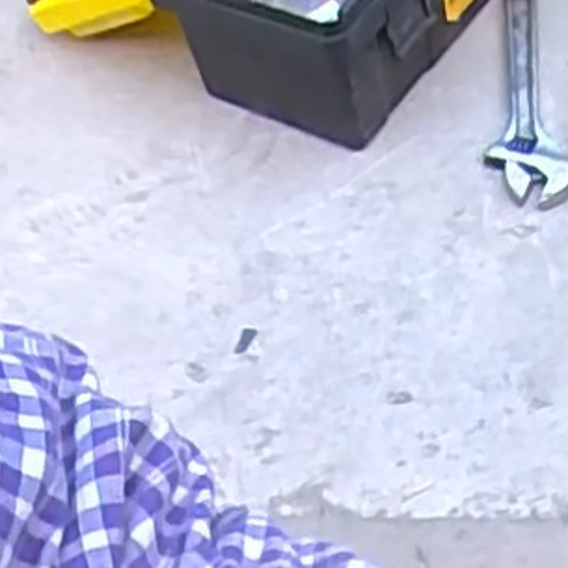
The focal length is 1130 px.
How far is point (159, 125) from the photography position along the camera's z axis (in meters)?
1.100

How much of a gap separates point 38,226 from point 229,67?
0.229m

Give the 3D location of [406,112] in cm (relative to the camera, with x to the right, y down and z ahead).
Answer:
(11.7, -16.2, 108.0)

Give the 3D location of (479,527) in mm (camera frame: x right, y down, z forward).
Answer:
(138, 172, 790)

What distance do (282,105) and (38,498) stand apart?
32.41 inches

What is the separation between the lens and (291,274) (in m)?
0.979

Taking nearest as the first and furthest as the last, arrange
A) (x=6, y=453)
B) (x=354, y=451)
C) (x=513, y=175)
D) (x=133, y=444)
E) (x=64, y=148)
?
(x=6, y=453), (x=133, y=444), (x=354, y=451), (x=513, y=175), (x=64, y=148)

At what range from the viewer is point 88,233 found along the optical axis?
1.044 metres

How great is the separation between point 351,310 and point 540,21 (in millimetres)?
387

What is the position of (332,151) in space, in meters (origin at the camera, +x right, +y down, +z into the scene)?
(0.046, -0.124, 1.073)

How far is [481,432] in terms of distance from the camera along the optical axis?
0.848m

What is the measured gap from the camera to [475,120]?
41.49 inches

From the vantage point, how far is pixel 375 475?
33.17 inches

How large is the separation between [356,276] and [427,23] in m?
0.264

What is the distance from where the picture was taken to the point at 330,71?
990mm

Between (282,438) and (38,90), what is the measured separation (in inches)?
19.68

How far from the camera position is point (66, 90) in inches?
45.41

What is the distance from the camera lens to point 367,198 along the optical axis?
102.0 cm

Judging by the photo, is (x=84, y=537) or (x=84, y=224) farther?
(x=84, y=224)

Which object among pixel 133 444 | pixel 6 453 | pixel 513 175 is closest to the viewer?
pixel 6 453

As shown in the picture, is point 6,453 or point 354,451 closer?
point 6,453

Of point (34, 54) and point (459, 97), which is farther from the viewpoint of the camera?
point (34, 54)

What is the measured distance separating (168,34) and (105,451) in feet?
2.778
